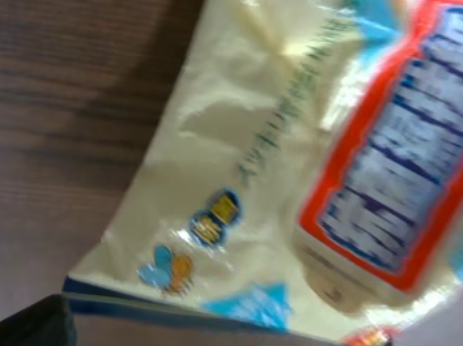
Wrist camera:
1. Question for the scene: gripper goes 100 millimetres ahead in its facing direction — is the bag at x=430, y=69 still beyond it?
no
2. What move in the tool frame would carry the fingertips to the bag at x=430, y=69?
right: 43 millimetres; up: 46 millimetres; forward: 48 millimetres
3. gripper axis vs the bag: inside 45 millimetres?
no
